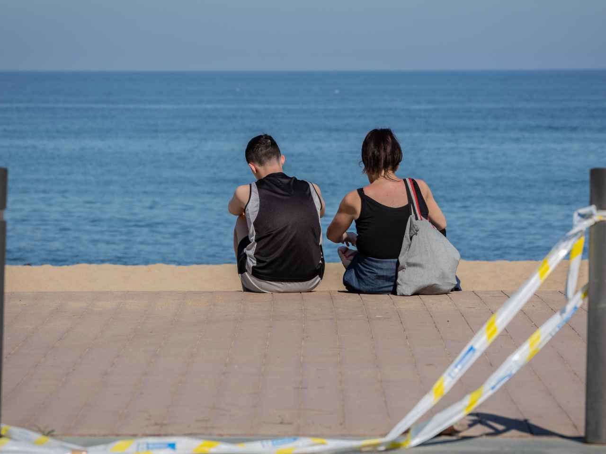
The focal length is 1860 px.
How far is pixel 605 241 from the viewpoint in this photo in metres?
6.91

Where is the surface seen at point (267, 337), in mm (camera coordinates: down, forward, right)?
(639, 10723, -203)

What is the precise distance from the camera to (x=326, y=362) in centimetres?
969

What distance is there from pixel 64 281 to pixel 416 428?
14024mm

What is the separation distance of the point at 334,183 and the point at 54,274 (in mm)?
52410

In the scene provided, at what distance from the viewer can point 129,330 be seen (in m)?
11.2

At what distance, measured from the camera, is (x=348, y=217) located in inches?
522

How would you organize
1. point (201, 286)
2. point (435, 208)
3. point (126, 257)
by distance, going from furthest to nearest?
point (126, 257) → point (201, 286) → point (435, 208)

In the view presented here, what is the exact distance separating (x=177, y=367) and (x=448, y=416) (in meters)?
2.65

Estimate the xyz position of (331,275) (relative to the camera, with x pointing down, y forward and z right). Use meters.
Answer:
(0.56, 21.56, 0.33)

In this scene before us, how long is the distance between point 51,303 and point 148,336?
195 cm

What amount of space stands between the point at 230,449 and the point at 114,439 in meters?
0.65

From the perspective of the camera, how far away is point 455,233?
1897 inches

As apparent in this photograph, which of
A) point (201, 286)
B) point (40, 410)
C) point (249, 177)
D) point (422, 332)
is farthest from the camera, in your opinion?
point (249, 177)

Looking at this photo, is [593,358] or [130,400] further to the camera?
[130,400]

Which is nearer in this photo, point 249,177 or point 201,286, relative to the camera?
point 201,286

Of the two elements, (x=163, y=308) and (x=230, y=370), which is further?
(x=163, y=308)

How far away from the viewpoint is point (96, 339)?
10762 mm

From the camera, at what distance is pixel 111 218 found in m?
52.7

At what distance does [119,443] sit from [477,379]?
265cm

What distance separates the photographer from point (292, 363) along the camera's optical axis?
9658 millimetres

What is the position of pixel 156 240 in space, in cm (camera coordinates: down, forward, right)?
(32, 4515, -354)

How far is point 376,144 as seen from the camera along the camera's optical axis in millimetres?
13134
